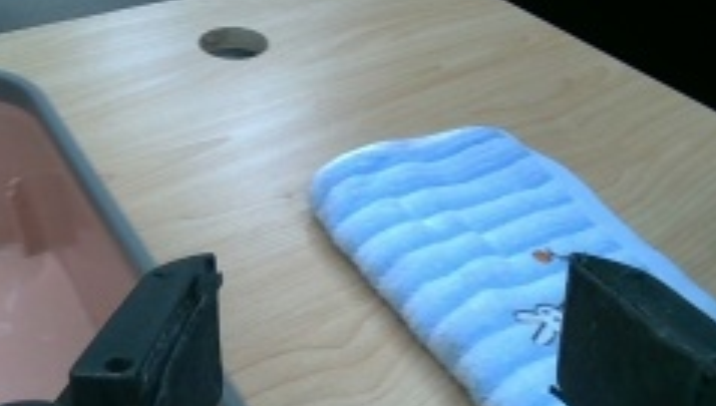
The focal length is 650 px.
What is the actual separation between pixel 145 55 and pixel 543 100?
10.68 inches

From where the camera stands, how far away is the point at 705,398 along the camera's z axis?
0.229ft

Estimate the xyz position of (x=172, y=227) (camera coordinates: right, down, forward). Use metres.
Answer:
(-0.092, 0.012, 0.319)

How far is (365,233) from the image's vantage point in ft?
0.994

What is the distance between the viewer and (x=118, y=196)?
0.331 meters

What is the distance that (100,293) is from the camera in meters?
0.234

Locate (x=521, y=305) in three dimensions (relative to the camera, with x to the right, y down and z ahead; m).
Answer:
(0.069, 0.044, 0.278)

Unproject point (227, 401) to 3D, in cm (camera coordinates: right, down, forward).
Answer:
(-3.1, 4.7, 14.8)

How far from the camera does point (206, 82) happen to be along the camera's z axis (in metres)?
0.427

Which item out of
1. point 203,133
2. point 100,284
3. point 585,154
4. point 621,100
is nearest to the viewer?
point 100,284

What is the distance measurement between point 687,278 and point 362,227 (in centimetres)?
15.5

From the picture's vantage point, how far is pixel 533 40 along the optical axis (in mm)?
531

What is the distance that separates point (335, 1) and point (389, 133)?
19.1 centimetres

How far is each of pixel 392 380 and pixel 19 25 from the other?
1.703 m

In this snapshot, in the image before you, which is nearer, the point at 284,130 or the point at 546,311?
the point at 546,311

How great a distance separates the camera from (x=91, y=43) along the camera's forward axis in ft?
1.475

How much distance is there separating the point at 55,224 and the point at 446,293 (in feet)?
0.556

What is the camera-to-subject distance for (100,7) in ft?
5.751

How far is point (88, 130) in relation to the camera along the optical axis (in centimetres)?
37.2

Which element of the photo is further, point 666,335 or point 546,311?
point 546,311

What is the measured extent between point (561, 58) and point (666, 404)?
0.470 m

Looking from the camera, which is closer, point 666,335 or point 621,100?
point 666,335

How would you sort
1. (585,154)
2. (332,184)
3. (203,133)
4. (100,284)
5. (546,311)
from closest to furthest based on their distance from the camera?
(100,284), (546,311), (332,184), (203,133), (585,154)
